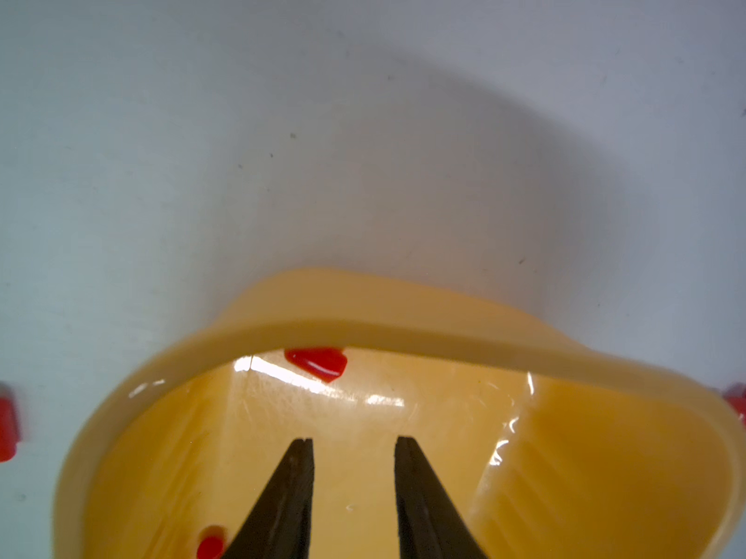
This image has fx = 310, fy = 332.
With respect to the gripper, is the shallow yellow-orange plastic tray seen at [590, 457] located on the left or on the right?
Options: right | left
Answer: right
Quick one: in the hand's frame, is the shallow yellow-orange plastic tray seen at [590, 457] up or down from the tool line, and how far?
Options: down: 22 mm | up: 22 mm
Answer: down: 22 mm
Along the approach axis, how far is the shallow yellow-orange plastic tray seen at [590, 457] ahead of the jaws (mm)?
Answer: 14 mm.
